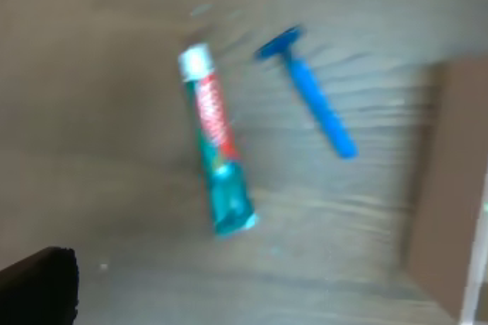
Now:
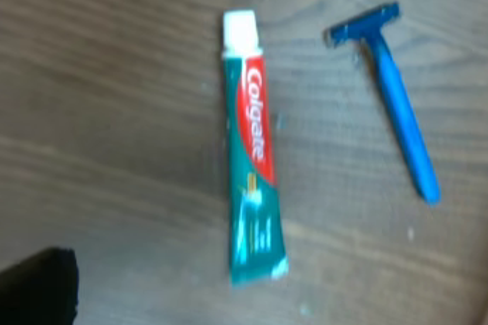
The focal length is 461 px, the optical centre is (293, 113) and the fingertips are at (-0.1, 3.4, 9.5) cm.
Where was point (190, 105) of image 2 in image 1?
[169, 116]
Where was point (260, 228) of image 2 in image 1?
[231, 194]
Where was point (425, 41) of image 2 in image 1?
[325, 48]
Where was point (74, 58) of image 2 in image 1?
[84, 94]
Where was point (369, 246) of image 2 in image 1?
[312, 197]
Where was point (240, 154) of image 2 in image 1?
[206, 144]
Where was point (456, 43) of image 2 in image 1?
[348, 45]
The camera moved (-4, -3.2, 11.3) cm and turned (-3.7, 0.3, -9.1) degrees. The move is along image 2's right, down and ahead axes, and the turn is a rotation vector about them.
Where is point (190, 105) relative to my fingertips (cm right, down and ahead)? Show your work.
Match in image 1: (169, 116)
Lens distortion: small
Corrected for the turn = (169, 116) rotated by (3.7, -0.3, 9.1) degrees = (169, 66)
Parallax in y = 66 - 105 = -39 px
Pixels from centre = 66 - 113 = -47 px
Depth = (focal length × move down - pixels from centre × move ahead) / parallax = (461 × (-3.2) - (-47) × 11.3) / (-39) = (-1475.2 - (-531.1)) / (-39) = -944.1 / (-39) = 24.2 cm
Right of the camera = (x - centre x) × depth / focal length = (190 - 293) × 24.2 / 461 = -5.4 cm
Down from the camera = (y - centre y) × depth / focal length = (105 - 113) × 24.2 / 461 = -0.4 cm
Offset = (right, down, depth) - fingertips = (-5.4, -0.4, 24.2) - (-0.1, 3.4, 9.5) = (-5.3, -3.8, 14.7) cm
Would the fingertips close on that exact spot? no
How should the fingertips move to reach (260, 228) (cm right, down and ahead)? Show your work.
Match in image 1: (231, 194)
Lens distortion: small
Corrected for the turn = (231, 194) rotated by (3.7, -0.3, 9.1) degrees = (219, 153)
Parallax in y = 153 - 228 = -75 px
Pixels from centre = 153 - 113 = 40 px
Depth = (focal length × move down - pixels from centre × move ahead) / parallax = (461 × (-3.2) - 40 × 11.3) / (-75) = (-1475.2 - 452) / (-75) = -1927.2 / (-75) = 25.7 cm
Right of the camera = (x - centre x) × depth / focal length = (260 - 293) × 25.7 / 461 = -1.8 cm
Down from the camera = (y - centre y) × depth / focal length = (228 - 113) × 25.7 / 461 = 6.4 cm
Offset = (right, down, depth) - fingertips = (-1.8, 6.4, 25.7) - (-0.1, 3.4, 9.5) = (-1.7, 3.0, 16.2) cm
Would the fingertips close on that exact spot? no
